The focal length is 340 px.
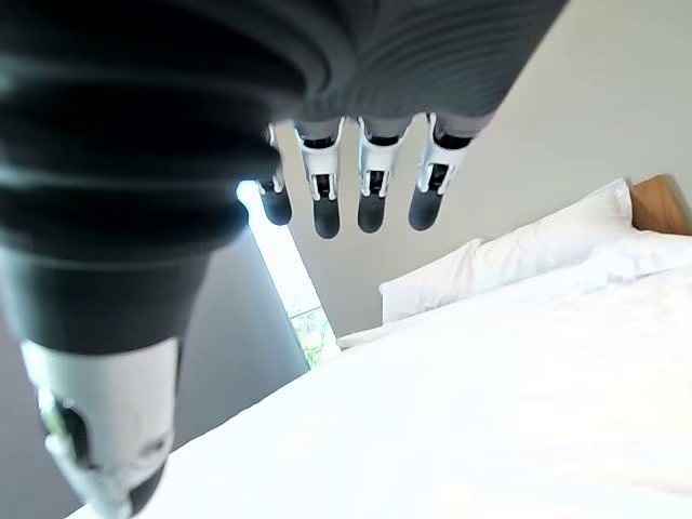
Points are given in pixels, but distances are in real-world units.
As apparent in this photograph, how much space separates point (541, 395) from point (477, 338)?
0.272 m

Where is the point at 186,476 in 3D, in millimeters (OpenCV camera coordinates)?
(-272, 381, 651)

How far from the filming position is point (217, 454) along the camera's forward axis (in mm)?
687

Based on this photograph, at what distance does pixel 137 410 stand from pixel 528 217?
4.356 feet

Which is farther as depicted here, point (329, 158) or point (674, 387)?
point (674, 387)

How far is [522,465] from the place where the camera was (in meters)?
0.304

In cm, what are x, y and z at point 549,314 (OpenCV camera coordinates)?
(40.4, 7.0, 63.0)

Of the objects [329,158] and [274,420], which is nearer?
[329,158]

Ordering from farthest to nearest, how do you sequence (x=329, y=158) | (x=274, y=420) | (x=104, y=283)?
(x=274, y=420), (x=329, y=158), (x=104, y=283)

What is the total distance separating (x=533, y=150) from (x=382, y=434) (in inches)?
42.74

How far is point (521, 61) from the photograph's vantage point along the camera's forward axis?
0.266ft

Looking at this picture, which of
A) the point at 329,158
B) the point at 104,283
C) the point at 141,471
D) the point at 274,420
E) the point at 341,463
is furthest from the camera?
the point at 274,420

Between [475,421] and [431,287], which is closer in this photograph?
[475,421]

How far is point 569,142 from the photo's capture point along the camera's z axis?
104.8cm

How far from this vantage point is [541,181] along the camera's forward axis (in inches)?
44.18

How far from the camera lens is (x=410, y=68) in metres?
0.078

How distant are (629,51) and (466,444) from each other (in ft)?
3.830

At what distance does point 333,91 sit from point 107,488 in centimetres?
9.9

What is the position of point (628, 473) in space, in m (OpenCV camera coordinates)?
(0.219, 0.145, 0.248)

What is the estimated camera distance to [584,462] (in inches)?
10.91

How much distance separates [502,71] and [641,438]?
13.26 inches

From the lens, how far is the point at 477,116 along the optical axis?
0.099 m

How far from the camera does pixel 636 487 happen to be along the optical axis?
0.234m
